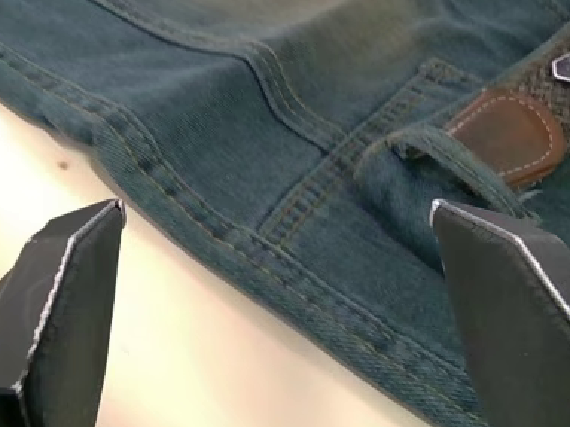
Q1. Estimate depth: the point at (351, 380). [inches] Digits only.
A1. 6.0

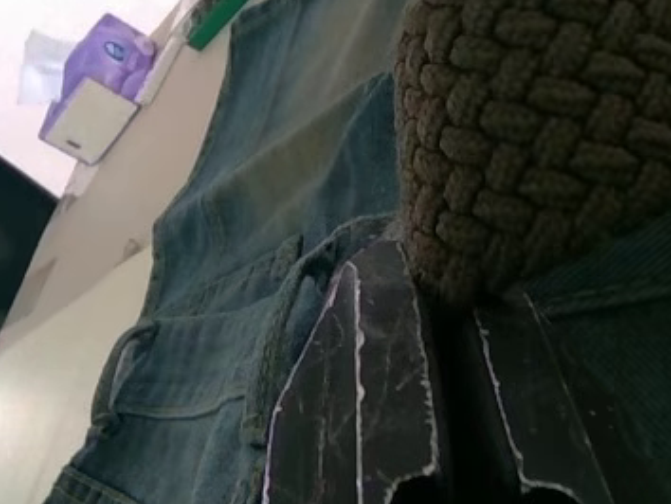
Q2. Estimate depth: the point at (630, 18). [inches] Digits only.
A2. 2.7

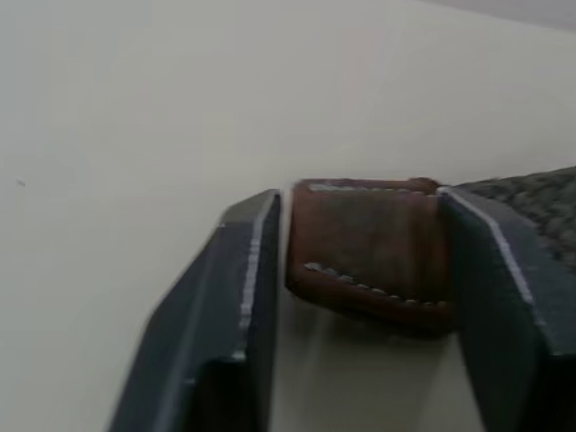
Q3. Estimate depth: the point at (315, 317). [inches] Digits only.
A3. 4.3

